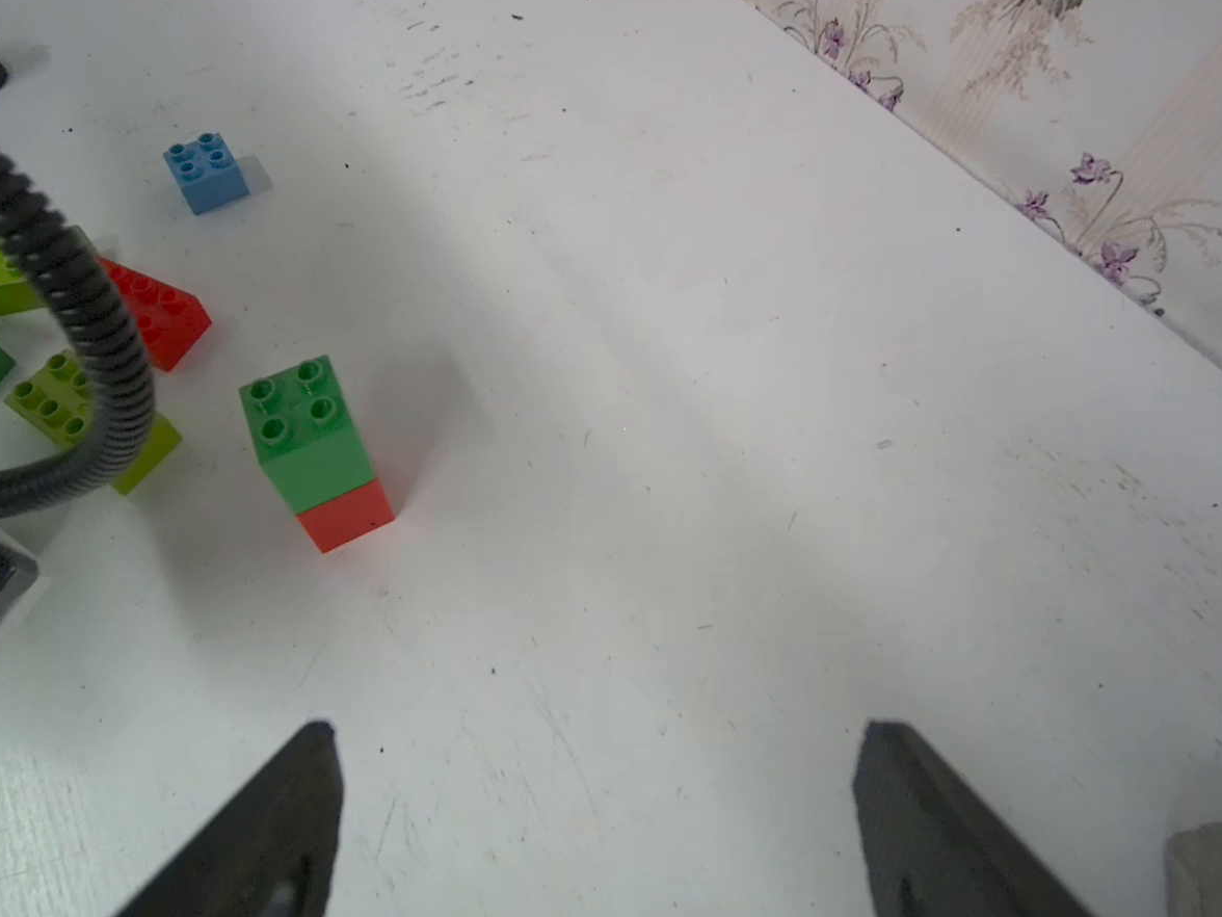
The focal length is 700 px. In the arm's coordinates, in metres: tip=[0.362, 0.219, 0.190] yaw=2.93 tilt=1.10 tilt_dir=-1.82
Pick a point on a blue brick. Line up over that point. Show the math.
Blue brick: pixel (203, 173)
Going straight down, the gripper lands at: (560, 856)
Offset right in the picture ≈ -0.208 m
Offset up in the picture ≈ 0.290 m
Picture right, in the arm's axes = (cos(yaw), sin(yaw)) = (cos(2.93), sin(2.93)) = (-0.978, 0.210)
Picture up, in the arm's axes = (-sin(yaw), cos(yaw)) = (-0.210, -0.978)
Move = offset right × picture right + offset up × picture up = -0.208 × (-0.978, 0.210) + 0.290 × (-0.210, -0.978) = (0.143, -0.327) m
Goal = tip + move = (0.362, 0.219) + (0.143, -0.327) = (0.505, -0.108) m
Distance to move = √(0.143² + (-0.327)²) = 0.357 m
Already lined up (within 0.02 m)? 0.357 ≥ 0.02, so no
